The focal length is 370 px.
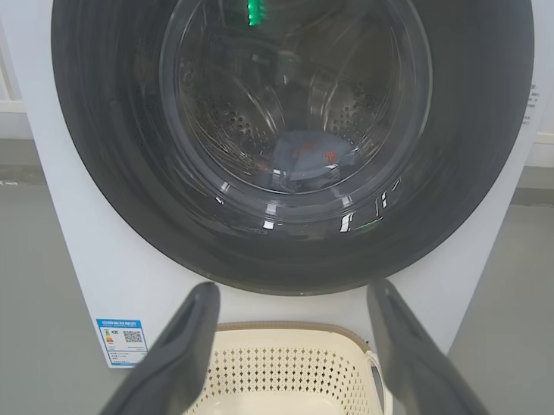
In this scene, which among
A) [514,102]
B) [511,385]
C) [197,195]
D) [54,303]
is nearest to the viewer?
[514,102]

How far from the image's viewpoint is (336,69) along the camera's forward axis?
40.8 centimetres

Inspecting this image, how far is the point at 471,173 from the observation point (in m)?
0.381

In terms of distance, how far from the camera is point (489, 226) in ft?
1.496

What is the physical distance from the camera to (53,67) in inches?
13.47

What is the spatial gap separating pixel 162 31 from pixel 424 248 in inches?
14.18

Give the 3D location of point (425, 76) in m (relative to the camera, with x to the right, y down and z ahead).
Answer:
(0.155, -0.136, 0.373)

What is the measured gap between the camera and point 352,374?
0.512 m

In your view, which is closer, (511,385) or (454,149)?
(454,149)

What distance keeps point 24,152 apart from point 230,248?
3.040 feet

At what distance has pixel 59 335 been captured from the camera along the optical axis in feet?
2.132

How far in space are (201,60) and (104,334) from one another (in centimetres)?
41.2

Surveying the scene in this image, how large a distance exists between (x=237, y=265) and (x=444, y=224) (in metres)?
0.248

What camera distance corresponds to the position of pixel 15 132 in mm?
1099

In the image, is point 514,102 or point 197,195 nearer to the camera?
point 514,102

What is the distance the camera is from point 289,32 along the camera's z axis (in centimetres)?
39.0

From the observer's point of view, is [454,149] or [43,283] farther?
[43,283]

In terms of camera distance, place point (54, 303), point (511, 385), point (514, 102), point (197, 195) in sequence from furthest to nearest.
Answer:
point (54, 303) → point (511, 385) → point (197, 195) → point (514, 102)

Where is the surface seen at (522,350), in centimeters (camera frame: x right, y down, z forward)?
(46.2, 26.9, 63.6)

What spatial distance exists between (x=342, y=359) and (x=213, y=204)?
0.975 ft

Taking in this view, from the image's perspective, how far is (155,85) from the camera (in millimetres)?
388

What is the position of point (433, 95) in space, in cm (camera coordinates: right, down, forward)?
(16.4, -11.7, 37.4)

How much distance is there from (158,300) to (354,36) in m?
0.413
